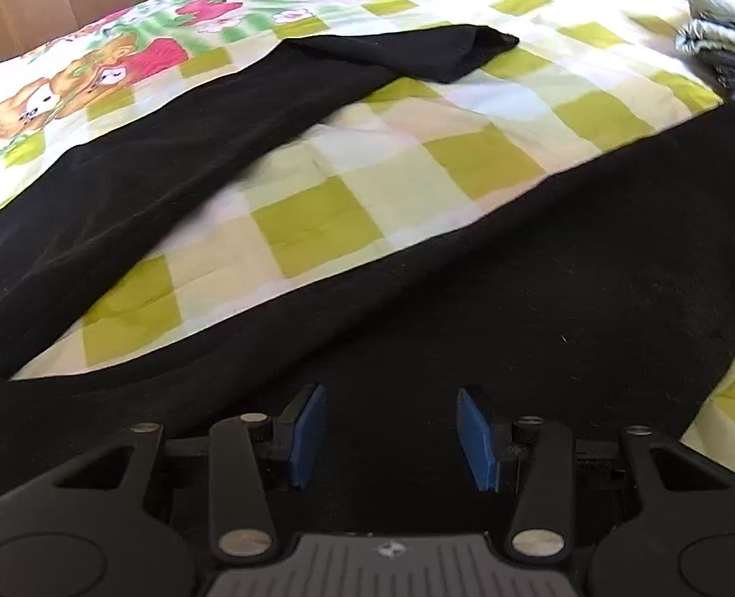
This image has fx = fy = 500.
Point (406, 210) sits 10.6 inches from the camera.
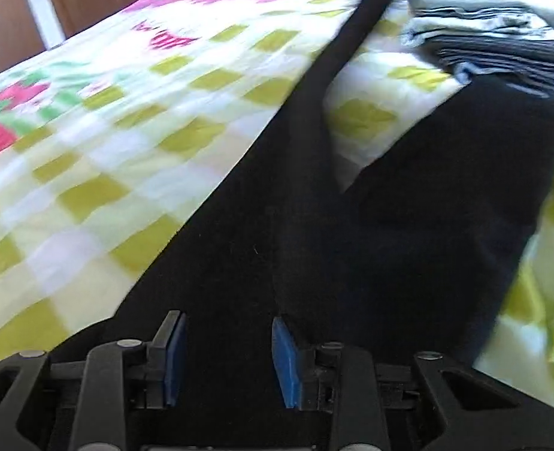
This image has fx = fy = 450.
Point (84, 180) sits 16.2 inches from the camera.
